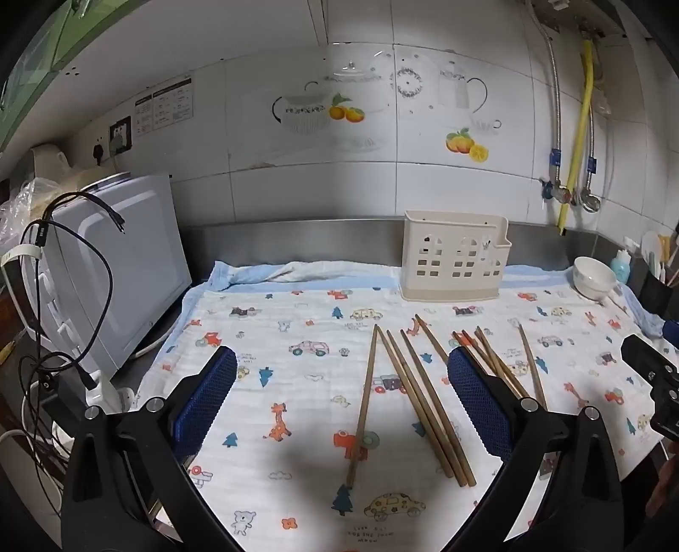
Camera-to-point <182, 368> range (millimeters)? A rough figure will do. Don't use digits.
two hundred ninety-six millimetres
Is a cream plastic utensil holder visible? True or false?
true
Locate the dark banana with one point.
no dark banana in this image
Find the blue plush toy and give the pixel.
not in the image
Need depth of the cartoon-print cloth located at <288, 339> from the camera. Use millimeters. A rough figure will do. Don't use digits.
three hundred sixty-two millimetres
